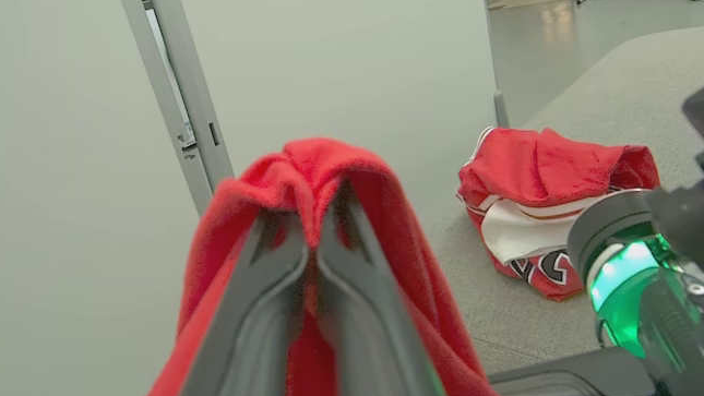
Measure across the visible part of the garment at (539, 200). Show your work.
True size ≈ 13.2 cm
Opposite edges: (493, 263), (582, 142)
Size in pixels = √((582 − 493)² + (263 − 142)²) = 150 px
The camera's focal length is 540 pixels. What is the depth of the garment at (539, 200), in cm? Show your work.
Depth = focal length × true size ÷ size in pixels = 540 × 13.2 ÷ 150 = 47.5 cm
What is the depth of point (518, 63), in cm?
284.8
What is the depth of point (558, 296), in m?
0.456
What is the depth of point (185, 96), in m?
0.759
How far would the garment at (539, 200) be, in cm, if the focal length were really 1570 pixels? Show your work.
Depth = focal length × true size ÷ size in pixels = 1570 × 13.2 ÷ 150 = 138.2 cm
